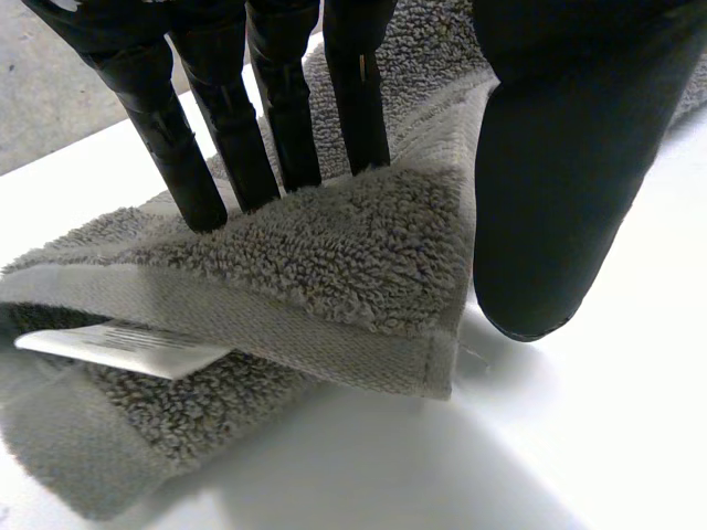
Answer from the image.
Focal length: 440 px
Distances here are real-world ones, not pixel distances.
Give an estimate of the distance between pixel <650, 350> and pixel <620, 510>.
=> approx. 8.3 cm
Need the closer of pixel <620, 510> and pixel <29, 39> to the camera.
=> pixel <620, 510>
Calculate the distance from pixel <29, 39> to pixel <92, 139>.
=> approx. 14.7 cm
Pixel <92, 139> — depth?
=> approx. 49.4 cm
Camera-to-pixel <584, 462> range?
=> approx. 19.3 cm
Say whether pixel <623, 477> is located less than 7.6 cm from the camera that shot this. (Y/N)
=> N
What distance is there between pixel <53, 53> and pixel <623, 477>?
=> approx. 68.7 cm
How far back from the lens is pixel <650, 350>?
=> approx. 22.2 cm
